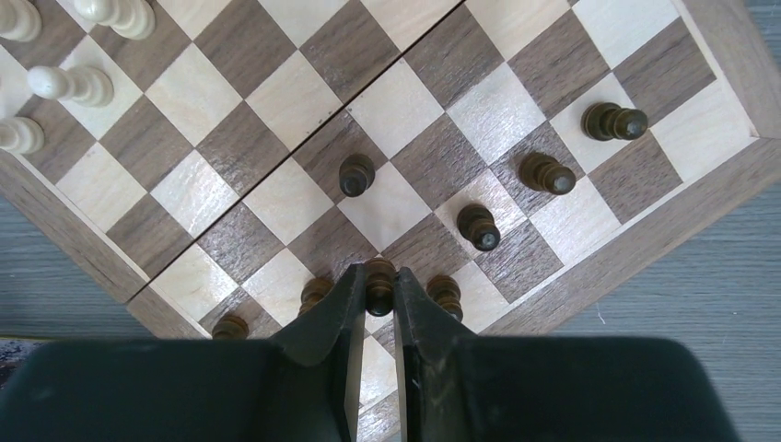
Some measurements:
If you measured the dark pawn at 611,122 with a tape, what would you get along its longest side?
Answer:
0.024 m
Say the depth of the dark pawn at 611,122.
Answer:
0.146 m
